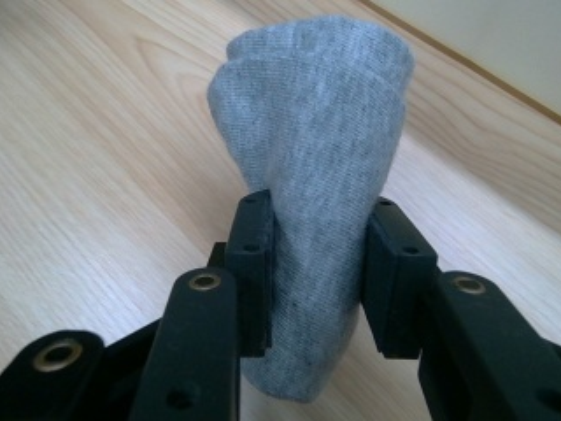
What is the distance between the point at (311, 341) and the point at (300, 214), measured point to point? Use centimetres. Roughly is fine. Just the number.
3
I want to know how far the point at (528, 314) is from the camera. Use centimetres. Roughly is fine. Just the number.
12
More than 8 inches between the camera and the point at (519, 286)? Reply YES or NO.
NO
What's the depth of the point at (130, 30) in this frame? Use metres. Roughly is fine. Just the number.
0.18
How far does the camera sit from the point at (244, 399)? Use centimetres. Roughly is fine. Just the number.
12
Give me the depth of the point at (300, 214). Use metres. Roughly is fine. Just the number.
0.09
